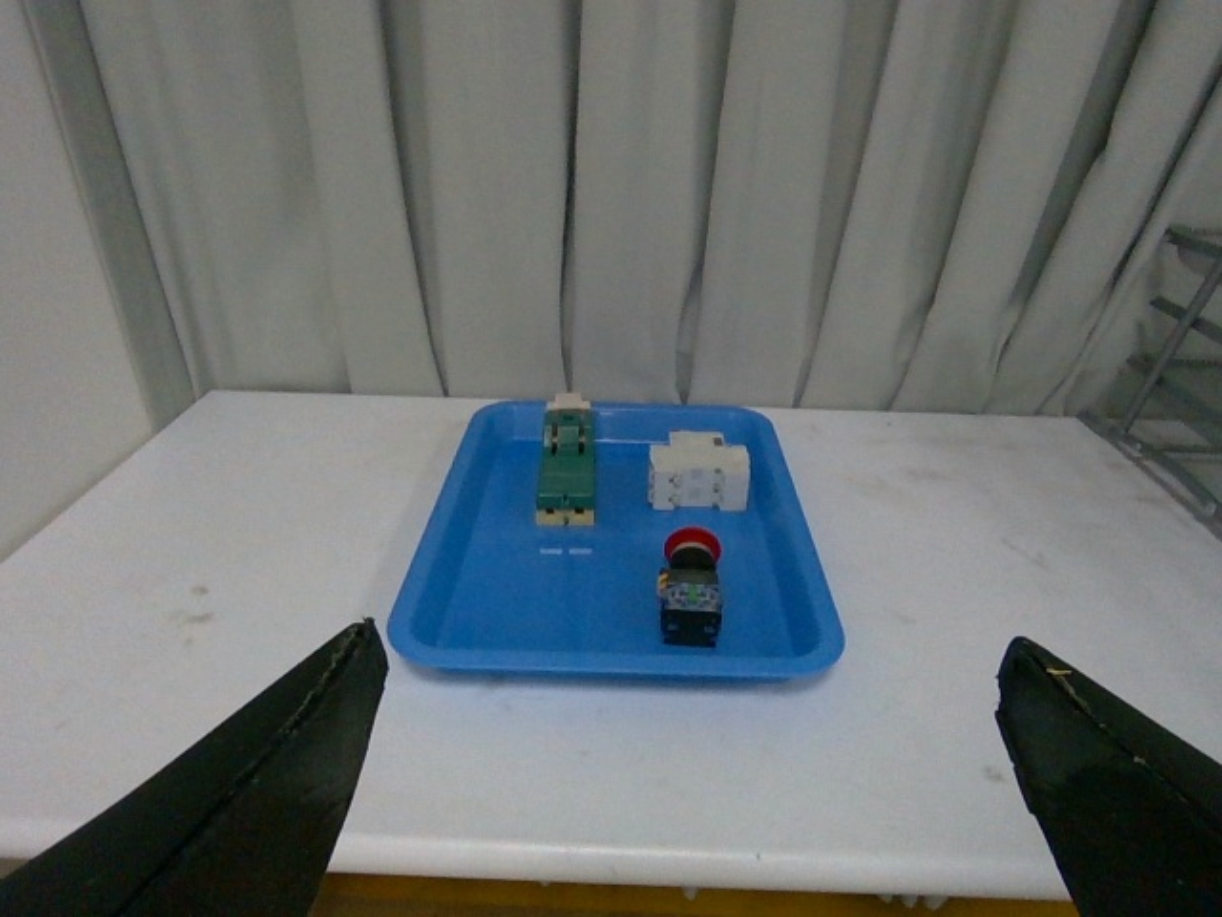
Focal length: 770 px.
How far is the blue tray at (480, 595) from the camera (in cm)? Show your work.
True span ~ 26.1 cm
Edge pixels: (425, 535), (814, 545)
Apparent span = sqrt((814 - 425)**2 + (545 - 535)**2) = 389 px
Depth = focal length * true span / apparent span = 770 * 26.1 / 389 = 51.7 cm
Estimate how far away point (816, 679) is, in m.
0.447
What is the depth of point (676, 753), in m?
0.402
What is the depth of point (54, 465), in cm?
58.9
